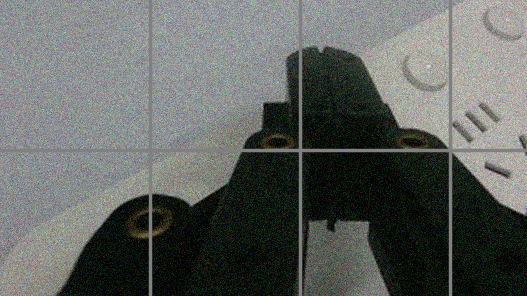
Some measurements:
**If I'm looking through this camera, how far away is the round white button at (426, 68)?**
Around 129 mm

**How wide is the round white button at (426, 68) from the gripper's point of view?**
Around 15 mm

